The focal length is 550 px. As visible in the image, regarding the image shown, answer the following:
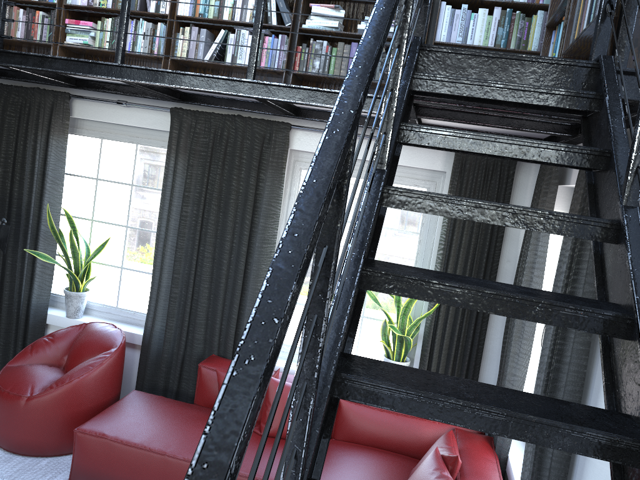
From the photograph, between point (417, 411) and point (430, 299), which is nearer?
point (417, 411)

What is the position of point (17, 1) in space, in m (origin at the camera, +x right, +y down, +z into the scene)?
(-2.28, -1.63, 4.18)

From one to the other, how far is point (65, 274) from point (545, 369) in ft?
12.7

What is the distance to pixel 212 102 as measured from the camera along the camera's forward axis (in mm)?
4106

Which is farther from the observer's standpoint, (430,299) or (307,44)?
(307,44)

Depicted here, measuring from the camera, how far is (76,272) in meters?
4.42

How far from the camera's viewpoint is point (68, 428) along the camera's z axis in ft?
11.7

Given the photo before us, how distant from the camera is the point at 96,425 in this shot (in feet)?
11.0

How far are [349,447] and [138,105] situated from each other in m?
2.87

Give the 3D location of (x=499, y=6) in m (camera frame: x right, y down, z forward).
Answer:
(1.14, -1.35, 3.53)

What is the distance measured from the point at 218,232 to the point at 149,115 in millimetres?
1072

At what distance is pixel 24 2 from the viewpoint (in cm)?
419

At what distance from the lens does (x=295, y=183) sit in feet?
13.7

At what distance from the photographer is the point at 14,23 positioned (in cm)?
417

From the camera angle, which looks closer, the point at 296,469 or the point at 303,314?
the point at 303,314

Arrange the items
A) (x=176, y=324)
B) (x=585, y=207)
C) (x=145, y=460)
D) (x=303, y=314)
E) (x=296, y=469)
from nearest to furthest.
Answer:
(x=303, y=314)
(x=296, y=469)
(x=585, y=207)
(x=145, y=460)
(x=176, y=324)

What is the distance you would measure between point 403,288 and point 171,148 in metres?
3.30

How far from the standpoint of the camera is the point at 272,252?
4067 mm

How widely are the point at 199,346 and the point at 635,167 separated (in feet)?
11.5

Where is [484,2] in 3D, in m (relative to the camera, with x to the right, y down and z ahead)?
(1.04, -1.36, 3.50)

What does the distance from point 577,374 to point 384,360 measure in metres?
1.93

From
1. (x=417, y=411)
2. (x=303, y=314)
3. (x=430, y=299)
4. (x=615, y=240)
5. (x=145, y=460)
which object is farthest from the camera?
(x=145, y=460)

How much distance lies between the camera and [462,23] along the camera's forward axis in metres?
3.51
